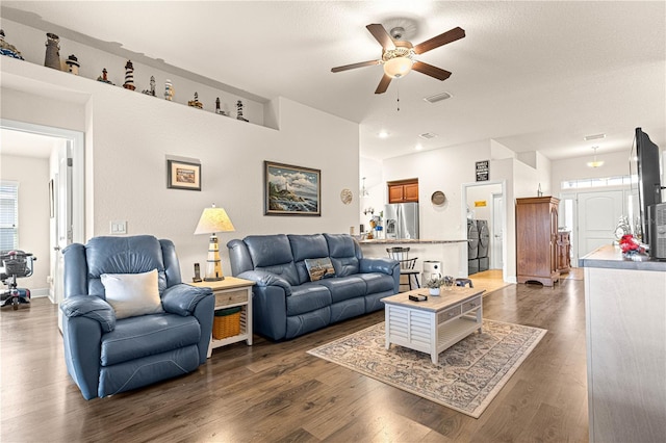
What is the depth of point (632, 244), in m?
1.647
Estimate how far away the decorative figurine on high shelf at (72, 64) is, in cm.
306.1
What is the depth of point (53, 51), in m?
2.947
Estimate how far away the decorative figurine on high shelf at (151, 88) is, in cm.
351.4
